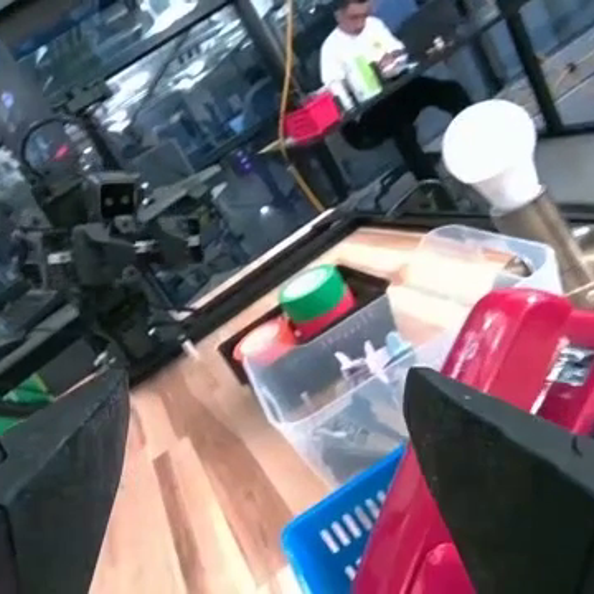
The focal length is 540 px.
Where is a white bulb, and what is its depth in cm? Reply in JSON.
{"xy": [490, 134], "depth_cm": 36.2}
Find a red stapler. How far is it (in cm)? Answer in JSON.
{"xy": [538, 353], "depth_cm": 21.5}
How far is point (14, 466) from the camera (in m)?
0.067
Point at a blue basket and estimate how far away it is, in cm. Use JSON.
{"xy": [325, 535], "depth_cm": 27.3}
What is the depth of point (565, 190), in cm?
235.4
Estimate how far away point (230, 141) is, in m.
3.762
